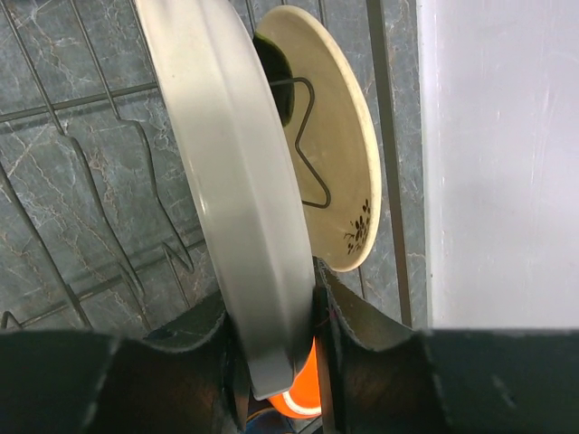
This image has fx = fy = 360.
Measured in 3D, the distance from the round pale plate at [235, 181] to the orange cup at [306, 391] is 7.2 in.
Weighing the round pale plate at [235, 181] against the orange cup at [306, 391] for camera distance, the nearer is the round pale plate.
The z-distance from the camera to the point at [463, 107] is 14.8 in.
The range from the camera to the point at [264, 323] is 3.7 in.
